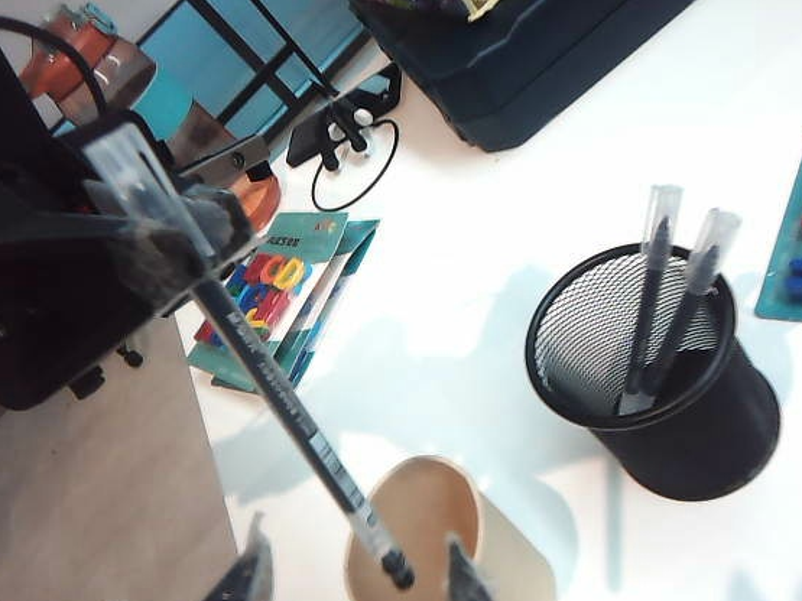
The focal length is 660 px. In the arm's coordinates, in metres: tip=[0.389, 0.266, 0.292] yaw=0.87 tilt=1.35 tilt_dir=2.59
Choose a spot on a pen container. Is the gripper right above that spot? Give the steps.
Pen container: at (704, 439)
Going straight down, the gripper lands: below the picture
Offset right in the picture ≈ 0.026 m
Offset up in the picture ≈ 0.111 m
Picture right, in the arm's axes = (cos(yaw), sin(yaw)) = (cos(0.87), sin(0.87)) = (0.645, 0.764)
Picture up, in the arm's axes = (-sin(yaw), cos(yaw)) = (-0.764, 0.645)
Move = offset right × picture right + offset up × picture up = 0.026 × (0.645, 0.764) + 0.111 × (-0.764, 0.645) = (-0.068, 0.091) m
Target = tip + move = (0.389, 0.266) + (-0.068, 0.091) = (0.321, 0.357) m
Length of the move = √((-0.068)² + 0.091²) = 0.114 m
Lined up (within 0.02 m)? 0.114 ≥ 0.02, so no
